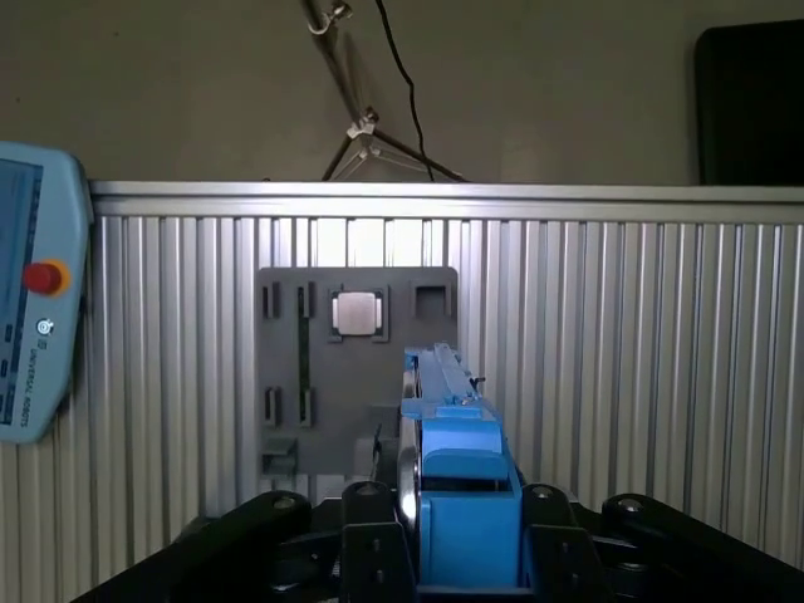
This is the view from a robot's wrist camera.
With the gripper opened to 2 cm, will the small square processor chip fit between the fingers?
no
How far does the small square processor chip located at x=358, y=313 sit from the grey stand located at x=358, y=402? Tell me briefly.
Close to 9.3 cm.
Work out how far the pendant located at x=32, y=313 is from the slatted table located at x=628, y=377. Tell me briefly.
Best guess: 60.0 cm.
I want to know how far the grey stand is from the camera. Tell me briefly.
Estimated at 51.2 cm.
